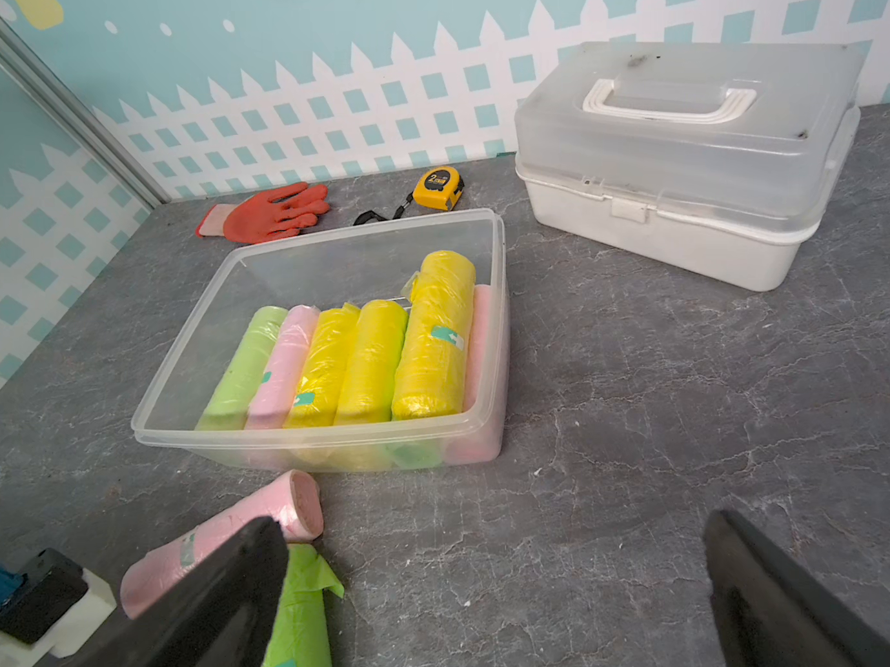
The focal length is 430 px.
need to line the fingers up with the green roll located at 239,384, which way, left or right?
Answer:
left
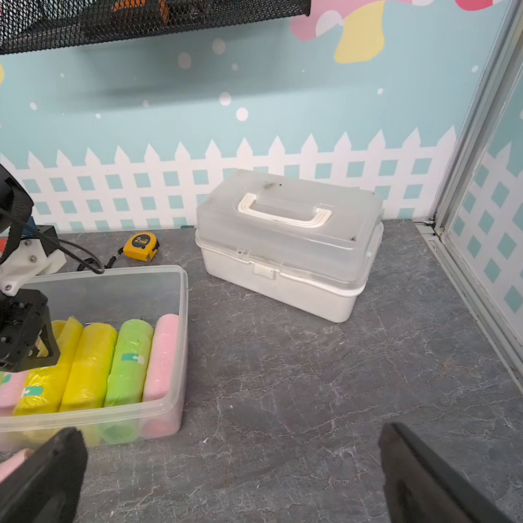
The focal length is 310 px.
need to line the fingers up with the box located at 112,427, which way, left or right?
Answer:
left
